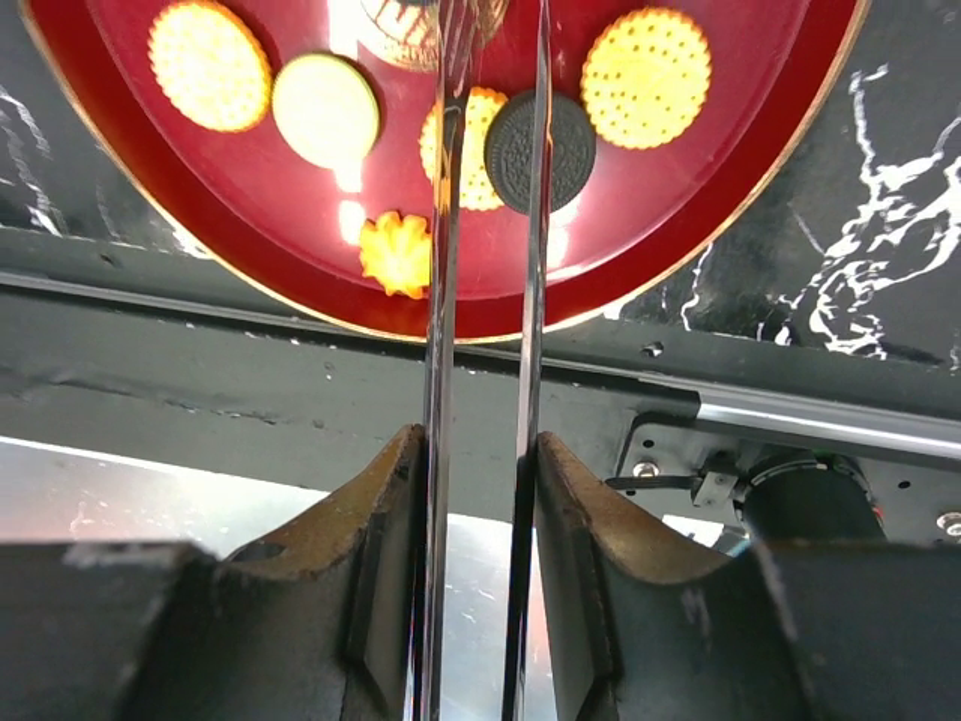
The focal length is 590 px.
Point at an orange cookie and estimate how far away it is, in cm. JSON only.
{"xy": [646, 81], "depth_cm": 21.8}
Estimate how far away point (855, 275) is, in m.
0.266
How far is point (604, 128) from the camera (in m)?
0.230
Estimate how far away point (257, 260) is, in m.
0.282
